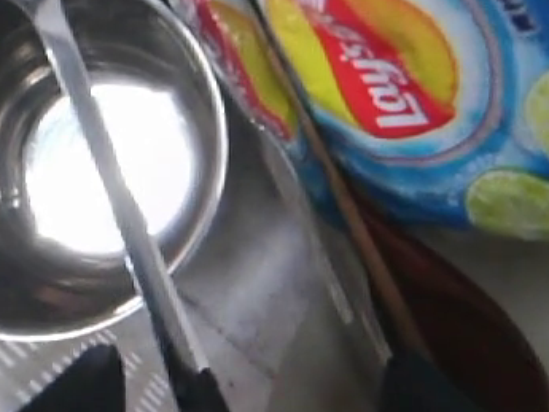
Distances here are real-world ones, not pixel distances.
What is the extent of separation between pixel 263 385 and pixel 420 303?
0.176 feet

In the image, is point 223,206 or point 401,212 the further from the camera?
point 223,206

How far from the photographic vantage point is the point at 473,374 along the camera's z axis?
7.68 inches

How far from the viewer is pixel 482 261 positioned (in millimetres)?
206

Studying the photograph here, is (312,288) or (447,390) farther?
(312,288)

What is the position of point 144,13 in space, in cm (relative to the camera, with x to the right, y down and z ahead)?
(-2.4, -3.6, 14.6)

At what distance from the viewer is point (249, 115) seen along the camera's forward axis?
0.16 metres

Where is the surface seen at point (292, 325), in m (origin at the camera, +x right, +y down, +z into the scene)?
(0.005, 0.033, 0.219)

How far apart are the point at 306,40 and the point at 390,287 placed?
0.217 ft

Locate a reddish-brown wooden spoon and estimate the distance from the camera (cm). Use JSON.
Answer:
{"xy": [473, 336], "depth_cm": 18.9}

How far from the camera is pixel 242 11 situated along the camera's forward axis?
0.501 ft

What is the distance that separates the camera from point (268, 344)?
8.59 inches

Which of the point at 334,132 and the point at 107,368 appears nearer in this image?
the point at 107,368

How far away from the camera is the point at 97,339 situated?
0.20m

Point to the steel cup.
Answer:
(35,143)

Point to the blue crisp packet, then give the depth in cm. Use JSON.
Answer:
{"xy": [441, 19], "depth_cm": 12.6}

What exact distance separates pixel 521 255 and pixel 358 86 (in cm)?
8.2

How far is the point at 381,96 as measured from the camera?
14.9cm

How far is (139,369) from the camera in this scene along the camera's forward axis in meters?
0.21

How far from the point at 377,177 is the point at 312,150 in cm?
1.5
